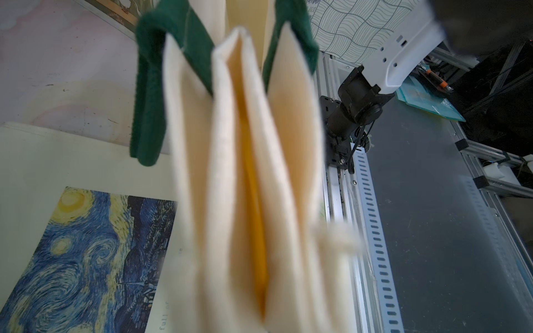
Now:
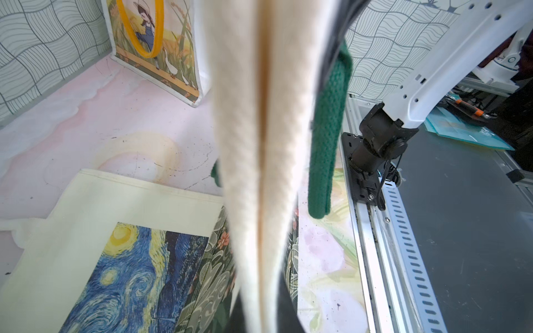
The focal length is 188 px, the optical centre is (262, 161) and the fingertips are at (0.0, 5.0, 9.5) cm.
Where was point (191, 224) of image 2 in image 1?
[158, 188]
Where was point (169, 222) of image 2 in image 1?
[131, 187]
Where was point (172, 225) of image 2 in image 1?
[135, 189]
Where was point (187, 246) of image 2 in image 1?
[154, 211]
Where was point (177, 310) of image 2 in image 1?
[146, 274]
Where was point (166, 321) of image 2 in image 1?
[134, 285]
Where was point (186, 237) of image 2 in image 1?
[152, 202]
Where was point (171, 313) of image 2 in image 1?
[139, 277]
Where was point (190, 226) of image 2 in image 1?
[156, 190]
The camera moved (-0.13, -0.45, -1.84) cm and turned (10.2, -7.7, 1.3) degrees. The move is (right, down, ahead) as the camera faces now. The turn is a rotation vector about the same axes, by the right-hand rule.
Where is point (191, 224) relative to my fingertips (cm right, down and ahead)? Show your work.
Match in image 1: (158, 188)
Lens distortion: small
With the camera's turn undone = (158, 188) rotated by (-10.2, 7.7, -1.3) degrees = (186, 223)
Disparity in x = 186 - 191 = -5 px, too small to triangulate
Estimated depth ≈ 31.0 cm
Right of the camera ≈ -11.7 cm
Down from the camera ≈ 9.6 cm
Offset = (right, down, depth) - fingertips = (-11.7, 9.6, 31.0) - (0.0, 5.0, 9.5) = (-11.7, 4.6, 21.5) cm
Would the fingertips close on that exact spot? no
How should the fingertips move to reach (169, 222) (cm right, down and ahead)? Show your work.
Match in image 1: (131, 187)
Lens distortion: small
With the camera's turn undone = (131, 187) rotated by (-10.2, 7.7, -1.3) degrees = (162, 221)
Disparity in x = 162 - 169 = -7 px, too small to triangulate
Estimated depth ≈ 30.5 cm
Right of the camera ≈ -15.2 cm
Down from the camera ≈ 9.3 cm
Offset = (right, down, depth) - fingertips = (-15.2, 9.3, 30.5) - (0.0, 5.0, 9.5) = (-15.2, 4.3, 21.0) cm
Would the fingertips close on that exact spot? no
